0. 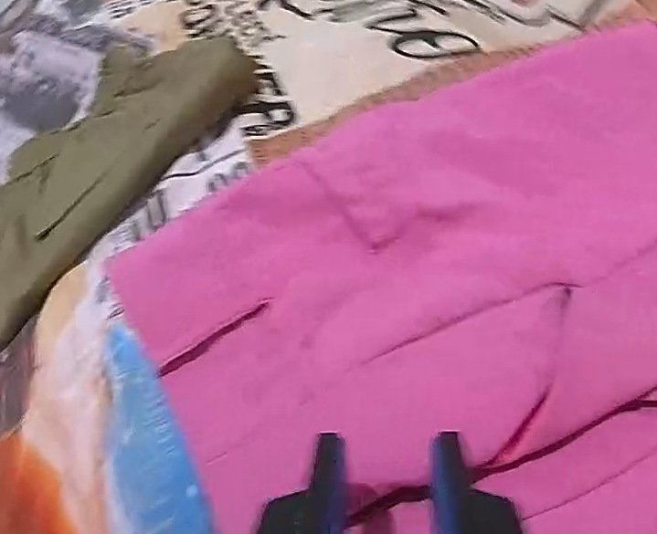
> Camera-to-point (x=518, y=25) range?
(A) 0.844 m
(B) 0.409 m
B
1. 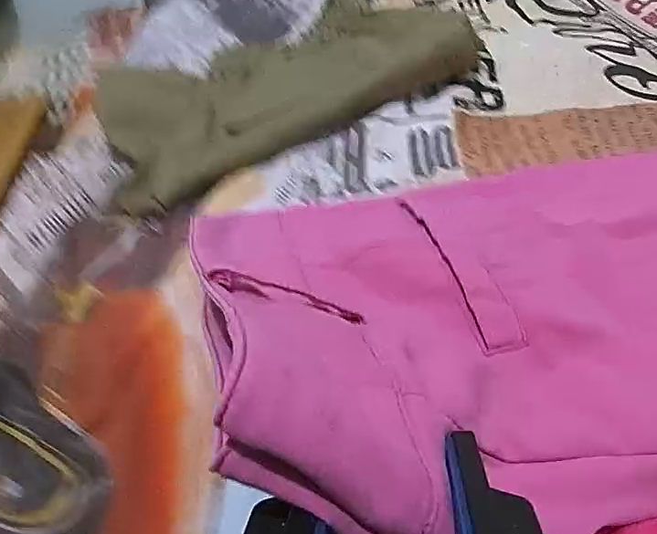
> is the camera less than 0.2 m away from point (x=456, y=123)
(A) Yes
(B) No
B
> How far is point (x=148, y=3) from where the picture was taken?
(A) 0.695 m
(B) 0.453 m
A
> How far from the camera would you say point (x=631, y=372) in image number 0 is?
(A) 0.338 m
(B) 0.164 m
B
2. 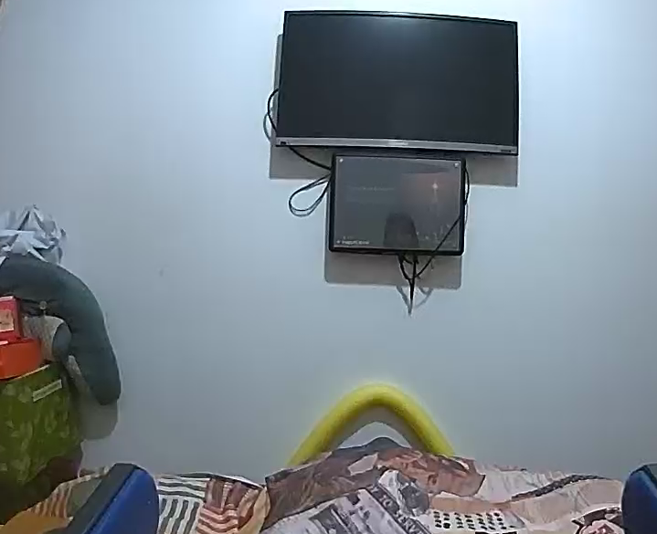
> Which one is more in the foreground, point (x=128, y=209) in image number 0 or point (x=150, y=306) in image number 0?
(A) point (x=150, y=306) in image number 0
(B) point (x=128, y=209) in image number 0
A
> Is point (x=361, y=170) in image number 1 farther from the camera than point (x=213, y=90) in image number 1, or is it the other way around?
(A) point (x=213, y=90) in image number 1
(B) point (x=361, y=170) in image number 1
A
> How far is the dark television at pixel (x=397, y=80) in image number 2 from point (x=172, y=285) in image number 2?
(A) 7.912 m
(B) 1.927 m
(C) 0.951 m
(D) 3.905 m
C
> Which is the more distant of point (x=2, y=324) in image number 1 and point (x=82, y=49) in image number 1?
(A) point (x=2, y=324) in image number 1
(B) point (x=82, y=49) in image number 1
B
